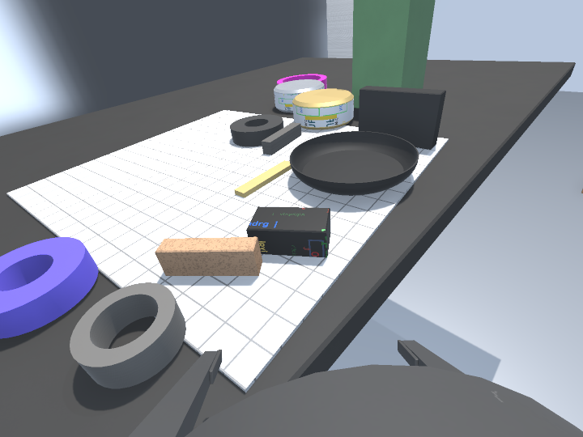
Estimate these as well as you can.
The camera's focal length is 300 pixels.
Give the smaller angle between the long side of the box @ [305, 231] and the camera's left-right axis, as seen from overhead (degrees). 11°
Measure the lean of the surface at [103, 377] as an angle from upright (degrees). 0°
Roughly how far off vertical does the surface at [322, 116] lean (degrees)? 0°
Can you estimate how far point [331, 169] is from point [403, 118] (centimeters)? 10.4 centimeters
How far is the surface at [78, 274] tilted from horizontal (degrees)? 89°
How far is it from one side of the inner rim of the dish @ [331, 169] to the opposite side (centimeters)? 11.4 centimeters
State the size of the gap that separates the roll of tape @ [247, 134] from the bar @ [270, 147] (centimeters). 0.6 centimeters
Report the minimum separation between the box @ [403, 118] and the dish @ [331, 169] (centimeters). 3.0 centimeters
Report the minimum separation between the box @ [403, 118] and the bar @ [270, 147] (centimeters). 7.4 centimeters
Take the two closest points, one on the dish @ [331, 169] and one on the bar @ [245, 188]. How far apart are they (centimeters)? 1.0 centimeters
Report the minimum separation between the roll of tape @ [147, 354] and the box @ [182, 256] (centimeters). 2.3 centimeters
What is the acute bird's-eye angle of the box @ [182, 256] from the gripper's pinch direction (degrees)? 8°
